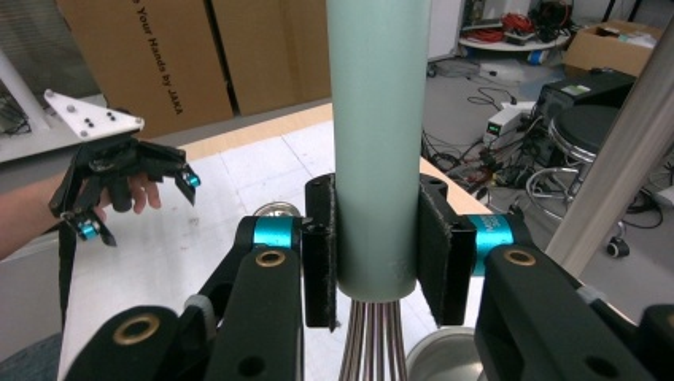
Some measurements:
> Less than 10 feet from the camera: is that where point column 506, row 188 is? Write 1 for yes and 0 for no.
1
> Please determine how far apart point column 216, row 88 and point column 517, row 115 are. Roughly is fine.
5 feet
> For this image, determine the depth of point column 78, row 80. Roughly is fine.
8 feet
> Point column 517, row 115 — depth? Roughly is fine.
6 feet
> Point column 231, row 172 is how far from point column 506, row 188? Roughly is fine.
4 feet
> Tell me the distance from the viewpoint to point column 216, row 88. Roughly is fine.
7 feet
